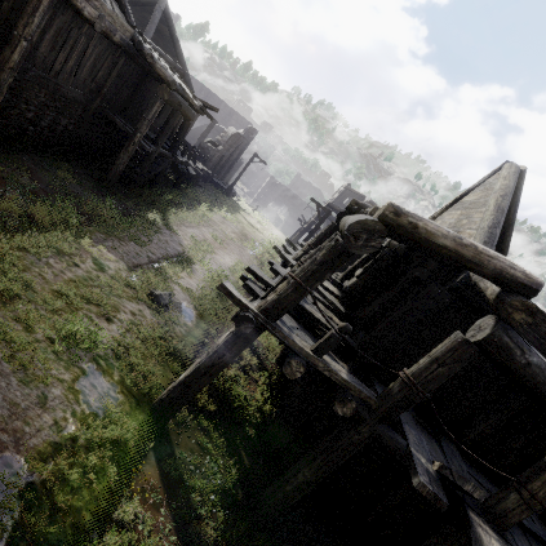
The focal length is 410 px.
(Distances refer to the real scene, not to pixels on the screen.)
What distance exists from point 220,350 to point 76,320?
9.84ft

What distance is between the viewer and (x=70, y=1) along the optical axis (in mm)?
11294

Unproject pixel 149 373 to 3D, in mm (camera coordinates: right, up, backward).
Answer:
(-2439, -1963, -7860)

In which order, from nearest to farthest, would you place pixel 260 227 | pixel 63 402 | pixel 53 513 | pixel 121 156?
pixel 53 513 → pixel 63 402 → pixel 121 156 → pixel 260 227

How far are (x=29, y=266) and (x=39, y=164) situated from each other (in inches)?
268

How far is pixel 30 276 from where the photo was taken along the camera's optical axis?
7.54 m

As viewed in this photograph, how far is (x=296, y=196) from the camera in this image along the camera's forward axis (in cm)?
5769

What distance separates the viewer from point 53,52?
39.3 feet

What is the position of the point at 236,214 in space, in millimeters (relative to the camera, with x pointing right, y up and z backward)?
(-2944, 4543, -32140)

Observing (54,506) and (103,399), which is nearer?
(54,506)

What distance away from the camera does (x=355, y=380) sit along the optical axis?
6.88 meters

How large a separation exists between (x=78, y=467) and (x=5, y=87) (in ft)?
34.8

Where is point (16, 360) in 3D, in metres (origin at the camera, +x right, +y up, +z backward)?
(-3.80, -1.30, -5.77)

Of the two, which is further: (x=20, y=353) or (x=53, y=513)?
(x=20, y=353)

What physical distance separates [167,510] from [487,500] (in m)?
4.93

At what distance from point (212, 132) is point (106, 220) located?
37.7m

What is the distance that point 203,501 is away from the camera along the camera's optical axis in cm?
664

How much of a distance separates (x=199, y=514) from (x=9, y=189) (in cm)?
932

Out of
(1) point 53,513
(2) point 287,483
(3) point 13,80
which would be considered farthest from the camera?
(3) point 13,80

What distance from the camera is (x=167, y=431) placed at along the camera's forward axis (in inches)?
290

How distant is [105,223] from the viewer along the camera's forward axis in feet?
40.7

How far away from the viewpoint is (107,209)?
1304 cm
